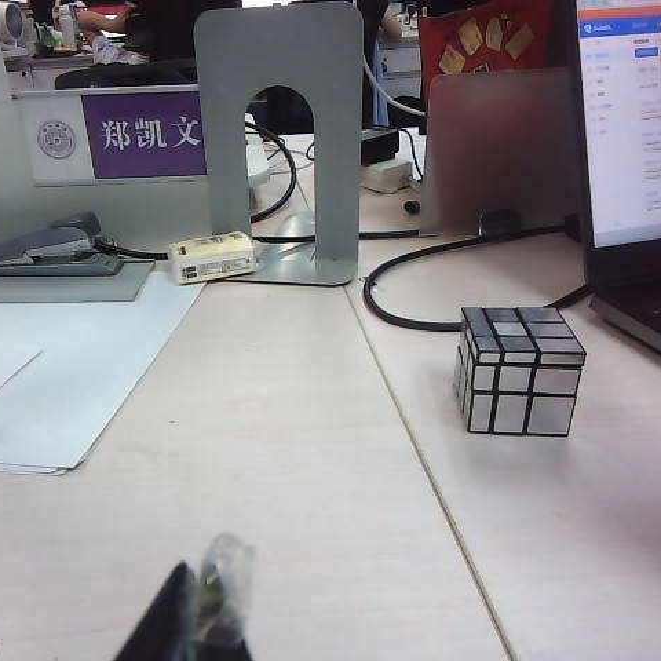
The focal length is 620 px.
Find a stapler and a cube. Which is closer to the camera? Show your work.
Stapler: pixel (59, 248), depth ≈ 62.0 cm
Cube: pixel (518, 354), depth ≈ 35.2 cm
Comparison: 35.2 < 62.0
Closer to the camera: cube
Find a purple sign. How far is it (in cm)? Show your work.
Pixel: (145, 134)
Edge pixels: (88, 137), (201, 132)
Apparent span = √((201 − 88)² + (137 − 132)²) = 113 px
Actual span ≈ 11.0 cm
Depth = focal length × actual span / apparent span = 620 × 11.0 / 113 = 60.4 cm
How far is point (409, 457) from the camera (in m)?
0.361
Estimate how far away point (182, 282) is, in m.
0.597
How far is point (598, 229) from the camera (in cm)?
49.9
